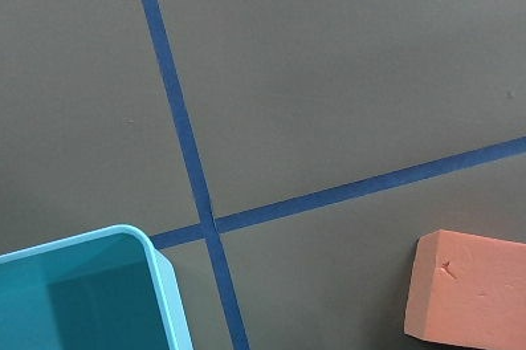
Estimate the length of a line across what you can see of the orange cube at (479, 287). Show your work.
Physical span ≈ 5.9 cm
Edges: (470, 347), (487, 238)
Span in the image = √((487 - 470)² + (347 - 238)²) = 110 px
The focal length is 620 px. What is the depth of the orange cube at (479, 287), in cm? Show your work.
Distance = focal length × physical span / span in the image = 620 × 5.9 / 110 = 33.3 cm
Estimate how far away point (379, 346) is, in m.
0.390
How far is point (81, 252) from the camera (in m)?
0.320
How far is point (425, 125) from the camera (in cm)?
39.2
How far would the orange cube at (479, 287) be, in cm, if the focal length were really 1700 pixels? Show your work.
Distance = focal length × physical span / span in the image = 1700 × 5.9 / 110 = 91.2 cm
